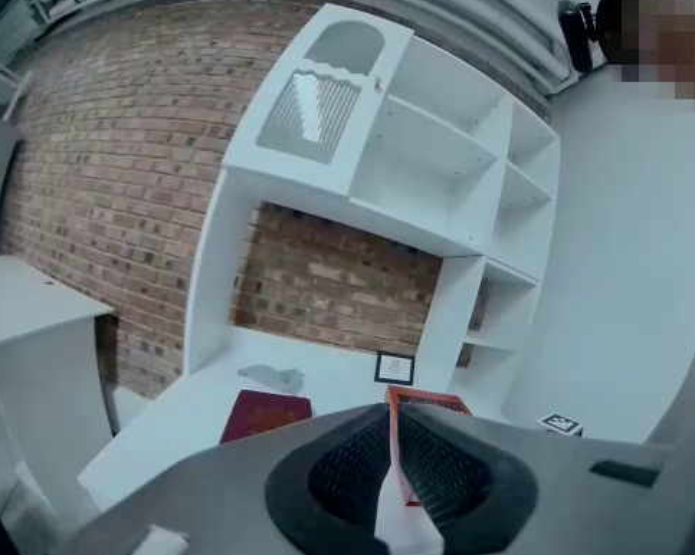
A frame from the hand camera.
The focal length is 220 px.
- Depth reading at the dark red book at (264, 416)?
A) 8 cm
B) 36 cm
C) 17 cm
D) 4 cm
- B
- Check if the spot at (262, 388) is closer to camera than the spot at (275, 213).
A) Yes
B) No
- A
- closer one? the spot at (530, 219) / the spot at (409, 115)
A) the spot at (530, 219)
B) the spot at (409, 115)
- B
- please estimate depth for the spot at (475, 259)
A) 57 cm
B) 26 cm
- A
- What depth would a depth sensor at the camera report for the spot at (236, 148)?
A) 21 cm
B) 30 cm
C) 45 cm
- C
